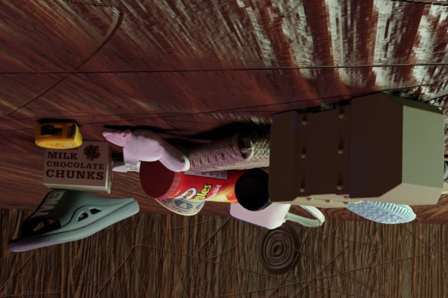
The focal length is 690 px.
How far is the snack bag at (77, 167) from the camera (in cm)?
115.7
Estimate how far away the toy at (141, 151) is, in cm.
93.9
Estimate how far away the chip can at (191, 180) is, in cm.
108.4
